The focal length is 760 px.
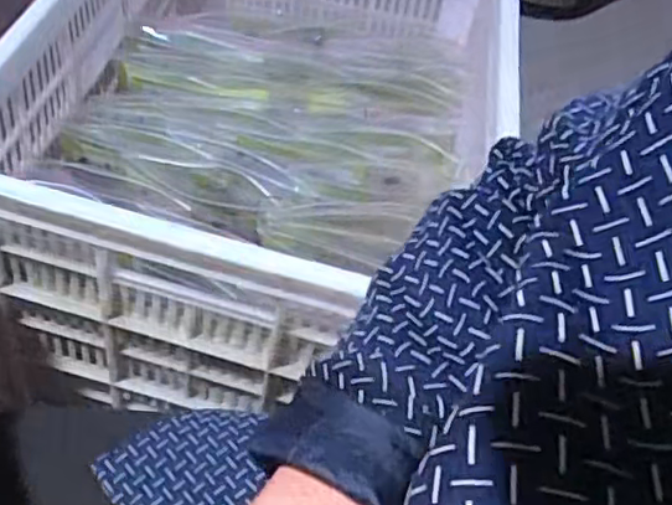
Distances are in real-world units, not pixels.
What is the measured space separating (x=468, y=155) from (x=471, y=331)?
0.400 metres

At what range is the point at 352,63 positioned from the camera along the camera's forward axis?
791 millimetres

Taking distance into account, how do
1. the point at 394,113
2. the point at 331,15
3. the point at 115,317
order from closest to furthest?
1. the point at 115,317
2. the point at 394,113
3. the point at 331,15

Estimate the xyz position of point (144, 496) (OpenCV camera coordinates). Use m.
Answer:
(-0.115, 0.145, 0.452)

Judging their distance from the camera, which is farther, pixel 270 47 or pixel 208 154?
pixel 270 47

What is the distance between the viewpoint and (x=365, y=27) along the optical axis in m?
0.881

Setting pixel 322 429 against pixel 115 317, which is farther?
pixel 115 317

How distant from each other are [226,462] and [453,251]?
0.211 metres

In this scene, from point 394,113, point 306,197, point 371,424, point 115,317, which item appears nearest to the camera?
point 371,424

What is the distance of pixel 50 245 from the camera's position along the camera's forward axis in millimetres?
522

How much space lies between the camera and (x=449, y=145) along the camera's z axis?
73.2 cm

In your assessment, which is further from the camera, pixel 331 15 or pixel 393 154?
pixel 331 15

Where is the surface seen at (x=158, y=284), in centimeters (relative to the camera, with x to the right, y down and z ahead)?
(-12.6, 2.3, 52.8)

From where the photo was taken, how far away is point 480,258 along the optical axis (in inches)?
13.92

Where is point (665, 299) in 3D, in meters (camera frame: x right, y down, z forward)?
(0.086, 0.012, 0.211)

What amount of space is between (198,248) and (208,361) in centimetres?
14.4

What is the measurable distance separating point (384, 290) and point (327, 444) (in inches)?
3.42

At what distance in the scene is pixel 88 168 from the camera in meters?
0.645

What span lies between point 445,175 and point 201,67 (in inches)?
10.52

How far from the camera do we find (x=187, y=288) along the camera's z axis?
20.72 inches

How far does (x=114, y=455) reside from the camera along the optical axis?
47.0cm

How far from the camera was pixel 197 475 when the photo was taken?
46.3cm

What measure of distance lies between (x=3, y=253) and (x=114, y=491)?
0.203 m
